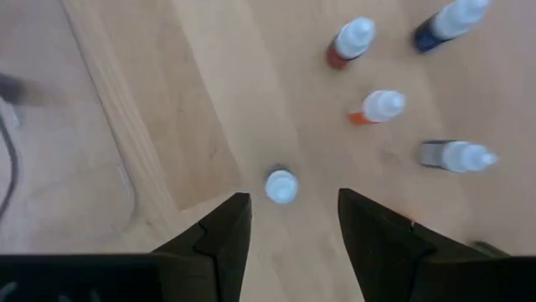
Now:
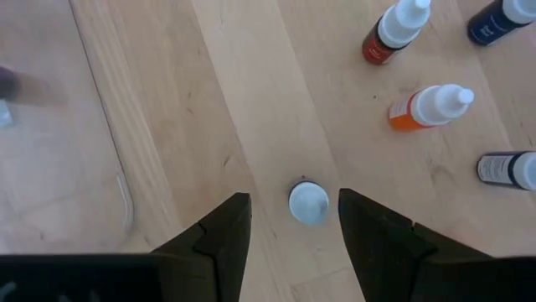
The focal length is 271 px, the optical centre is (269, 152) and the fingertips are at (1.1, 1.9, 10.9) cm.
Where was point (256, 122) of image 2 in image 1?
[238, 119]
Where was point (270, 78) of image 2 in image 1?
[250, 81]
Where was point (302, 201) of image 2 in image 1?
[278, 185]
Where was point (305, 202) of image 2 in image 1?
[280, 186]
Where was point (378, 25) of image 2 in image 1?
[335, 41]
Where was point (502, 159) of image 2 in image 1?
[436, 147]
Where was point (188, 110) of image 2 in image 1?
[179, 109]
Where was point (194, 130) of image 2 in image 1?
[185, 127]
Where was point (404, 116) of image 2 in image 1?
[358, 114]
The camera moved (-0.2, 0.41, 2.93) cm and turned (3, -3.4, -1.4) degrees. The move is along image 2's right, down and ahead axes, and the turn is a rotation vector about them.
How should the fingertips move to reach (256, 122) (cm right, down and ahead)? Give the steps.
In image 1: (238, 119)
Lens distortion: small
Without the rotation = (238, 119) rotated by (-3, 3.4, 1.4) degrees = (255, 133)
Disparity in y = 133 - 122 = 11 px
Pixels from centre = 133 - 152 = -19 px
Depth = (focal length * move down - pixels from centre * move ahead) / disparity = (271 * 0.41 - (-19) * 2.93) / 11 = (111.11 - (-55.67)) / 11 = 166.78 / 11 = 15.2 cm
Right of the camera = (x - centre x) * depth / focal length = (256 - 269) * 15.2 / 271 = -0.7 cm
Down from the camera = (y - centre y) * depth / focal length = (122 - 152) * 15.2 / 271 = -1.7 cm
From the fingertips = (right, down, depth) - fingertips = (-0.7, -1.7, 15.2) - (1.1, 1.9, 10.9) = (-1.8, -3.6, 4.3) cm
Between the fingers? no
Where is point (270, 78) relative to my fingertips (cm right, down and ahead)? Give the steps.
In image 1: (250, 81)
Lens distortion: small
Without the rotation = (250, 81) rotated by (-3, 3.4, 1.4) degrees = (268, 96)
Disparity in y = 96 - 78 = 18 px
Pixels from centre = 96 - 152 = -56 px
Depth = (focal length * move down - pixels from centre * move ahead) / disparity = (271 * 0.41 - (-56) * 2.93) / 18 = (111.11 - (-164.08)) / 18 = 275.19 / 18 = 15.3 cm
Right of the camera = (x - centre x) * depth / focal length = (270 - 269) * 15.3 / 271 = 0.1 cm
Down from the camera = (y - centre y) * depth / focal length = (78 - 152) * 15.3 / 271 = -4.2 cm
From the fingertips = (right, down, depth) - fingertips = (0.1, -4.2, 15.3) - (1.1, 1.9, 10.9) = (-1.0, -6.1, 4.4) cm
Between the fingers? no
